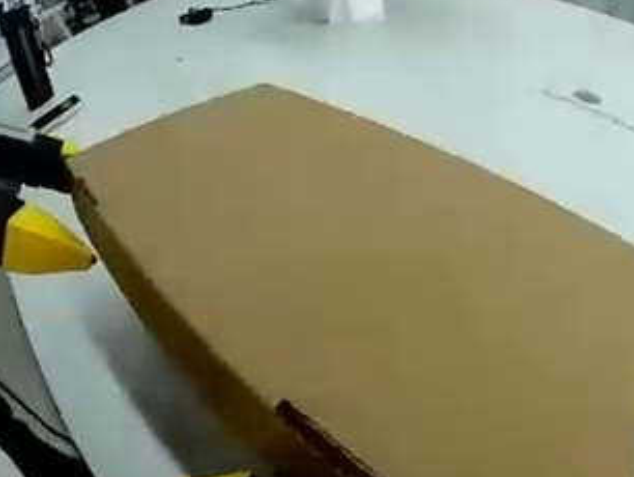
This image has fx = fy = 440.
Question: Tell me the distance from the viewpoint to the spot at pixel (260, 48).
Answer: 0.664 m

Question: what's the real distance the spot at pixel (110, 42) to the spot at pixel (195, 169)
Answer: 1.075 m

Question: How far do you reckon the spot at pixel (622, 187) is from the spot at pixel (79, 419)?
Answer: 0.461 m

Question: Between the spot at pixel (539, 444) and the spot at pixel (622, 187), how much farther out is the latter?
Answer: 0.233 m

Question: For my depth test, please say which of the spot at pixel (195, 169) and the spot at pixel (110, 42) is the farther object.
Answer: the spot at pixel (110, 42)

